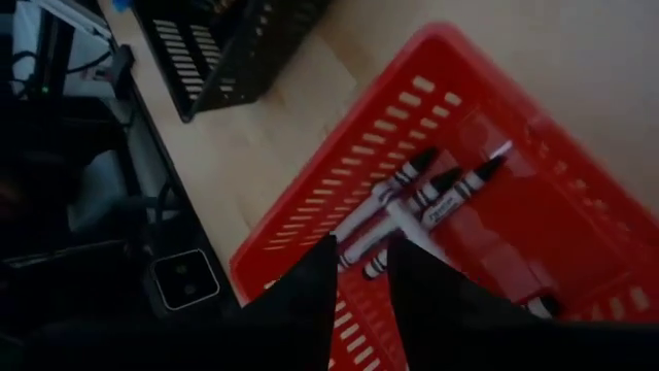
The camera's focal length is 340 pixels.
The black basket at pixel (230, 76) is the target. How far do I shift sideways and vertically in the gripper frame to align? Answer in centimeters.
Left 6.8 centimeters, up 4.8 centimeters
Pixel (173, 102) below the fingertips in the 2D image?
No
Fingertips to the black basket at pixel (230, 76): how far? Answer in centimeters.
About 12.9 centimeters
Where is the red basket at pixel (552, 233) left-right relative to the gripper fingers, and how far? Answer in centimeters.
Right 7.5 centimeters
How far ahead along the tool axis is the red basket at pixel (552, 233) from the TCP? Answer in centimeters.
About 2.0 centimeters
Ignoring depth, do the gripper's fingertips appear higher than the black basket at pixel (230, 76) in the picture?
No
